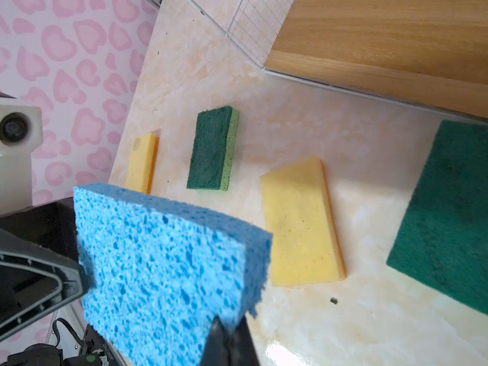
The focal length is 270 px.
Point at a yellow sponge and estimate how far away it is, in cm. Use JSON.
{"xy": [308, 261], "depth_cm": 25.5}
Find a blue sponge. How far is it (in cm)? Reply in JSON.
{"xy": [174, 261], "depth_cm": 9.9}
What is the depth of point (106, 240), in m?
0.129
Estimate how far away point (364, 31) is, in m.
0.276
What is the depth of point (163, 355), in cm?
11.0
